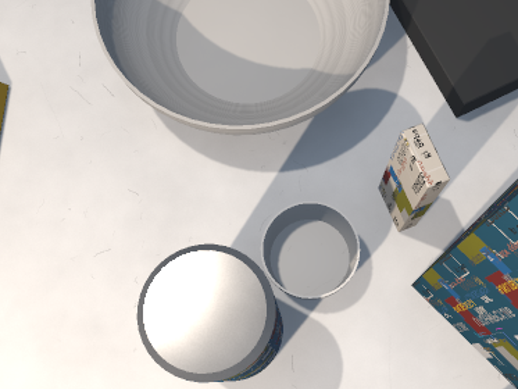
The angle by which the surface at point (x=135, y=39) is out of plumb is 43°.
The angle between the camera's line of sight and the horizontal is 72°.
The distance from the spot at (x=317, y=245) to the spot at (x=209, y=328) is 0.14 m.
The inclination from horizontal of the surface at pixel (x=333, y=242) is 1°.
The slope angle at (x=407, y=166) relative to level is 90°.
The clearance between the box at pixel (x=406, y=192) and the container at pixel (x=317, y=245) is 0.03 m.
